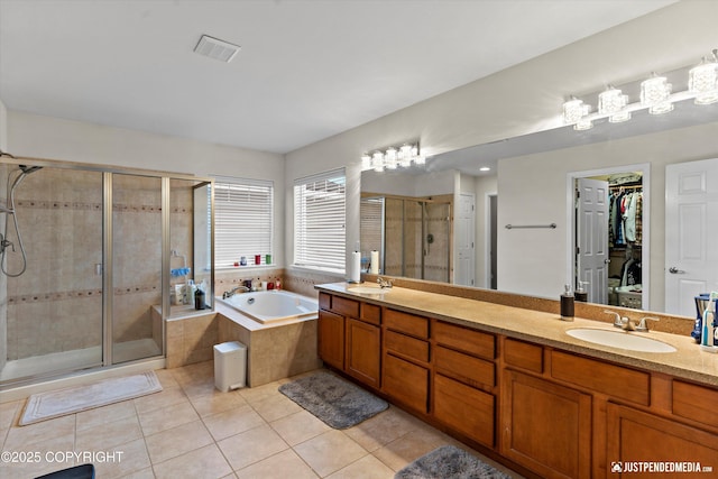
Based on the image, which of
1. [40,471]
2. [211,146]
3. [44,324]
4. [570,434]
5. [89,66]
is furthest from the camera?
[211,146]

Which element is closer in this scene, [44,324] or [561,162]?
[561,162]

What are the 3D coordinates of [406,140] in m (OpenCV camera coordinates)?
(0.45, -0.93, 3.26)

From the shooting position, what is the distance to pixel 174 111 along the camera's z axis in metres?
3.36

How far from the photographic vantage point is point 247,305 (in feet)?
14.3

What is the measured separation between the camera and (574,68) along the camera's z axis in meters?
2.14

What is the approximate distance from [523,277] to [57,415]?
3545mm

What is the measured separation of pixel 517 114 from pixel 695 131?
95 cm

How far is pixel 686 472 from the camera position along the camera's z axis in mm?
1333

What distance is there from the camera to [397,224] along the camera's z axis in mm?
3383

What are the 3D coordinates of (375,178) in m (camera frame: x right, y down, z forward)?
(0.17, -0.62, 3.58)

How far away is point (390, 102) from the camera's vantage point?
10.3 ft

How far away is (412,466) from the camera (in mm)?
2031

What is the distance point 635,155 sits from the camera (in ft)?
6.28

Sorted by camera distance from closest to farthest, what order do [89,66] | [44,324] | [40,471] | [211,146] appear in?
[40,471] < [89,66] < [44,324] < [211,146]

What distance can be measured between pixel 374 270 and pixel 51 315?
128 inches

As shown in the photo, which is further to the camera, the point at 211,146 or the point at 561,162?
the point at 211,146

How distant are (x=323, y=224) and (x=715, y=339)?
11.7 feet

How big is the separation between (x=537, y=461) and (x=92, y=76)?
3.86 meters

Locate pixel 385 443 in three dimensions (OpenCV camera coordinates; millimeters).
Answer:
(172, 1330, 2264)

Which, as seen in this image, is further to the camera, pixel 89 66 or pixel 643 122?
pixel 89 66

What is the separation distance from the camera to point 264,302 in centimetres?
456

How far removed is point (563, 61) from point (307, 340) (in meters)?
3.04
